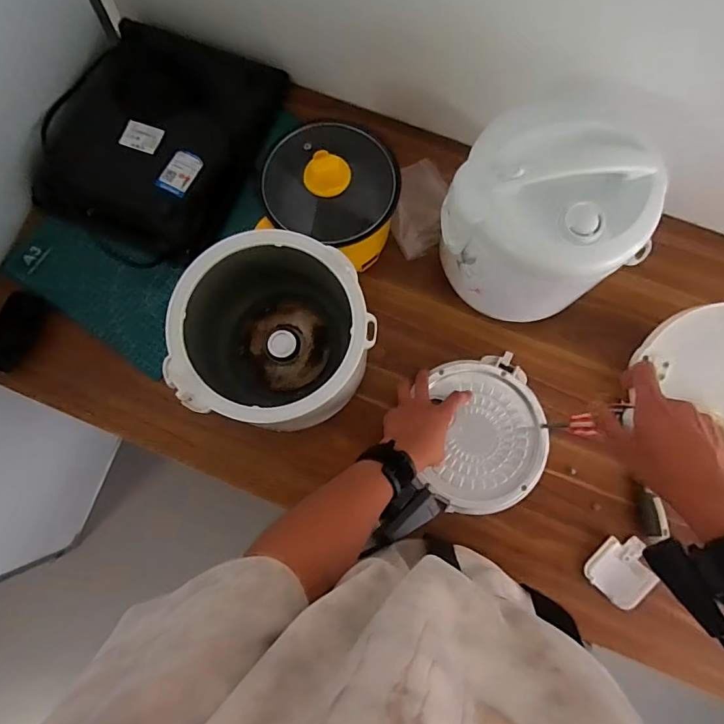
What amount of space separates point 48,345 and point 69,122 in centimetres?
31.9

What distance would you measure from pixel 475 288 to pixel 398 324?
0.426 feet

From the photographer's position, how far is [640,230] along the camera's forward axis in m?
0.476

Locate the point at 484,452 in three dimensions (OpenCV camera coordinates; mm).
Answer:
(163, 121, 624)

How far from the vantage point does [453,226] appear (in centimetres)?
53.1

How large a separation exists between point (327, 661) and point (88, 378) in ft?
1.786

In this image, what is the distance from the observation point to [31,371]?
0.651 m

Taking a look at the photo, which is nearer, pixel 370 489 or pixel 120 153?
pixel 370 489

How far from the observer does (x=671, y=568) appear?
1.256ft

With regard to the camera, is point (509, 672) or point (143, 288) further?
point (143, 288)

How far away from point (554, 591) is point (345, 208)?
581 mm

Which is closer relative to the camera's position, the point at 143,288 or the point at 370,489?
the point at 370,489

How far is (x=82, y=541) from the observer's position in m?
1.405

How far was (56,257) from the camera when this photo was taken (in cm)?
69.0

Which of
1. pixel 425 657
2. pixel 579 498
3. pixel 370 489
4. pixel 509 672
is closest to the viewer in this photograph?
pixel 425 657

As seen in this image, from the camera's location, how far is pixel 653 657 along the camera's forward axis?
553 mm

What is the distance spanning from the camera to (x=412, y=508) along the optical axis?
476mm

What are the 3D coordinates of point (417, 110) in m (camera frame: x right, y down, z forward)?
(0.085, -0.387, 0.718)

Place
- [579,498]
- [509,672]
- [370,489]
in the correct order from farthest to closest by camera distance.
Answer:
[579,498] → [370,489] → [509,672]

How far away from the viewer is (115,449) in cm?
138.6

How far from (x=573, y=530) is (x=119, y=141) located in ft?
2.697

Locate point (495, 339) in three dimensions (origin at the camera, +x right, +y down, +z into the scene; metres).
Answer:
(0.194, -0.033, 0.681)

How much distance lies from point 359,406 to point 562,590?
34.8 centimetres
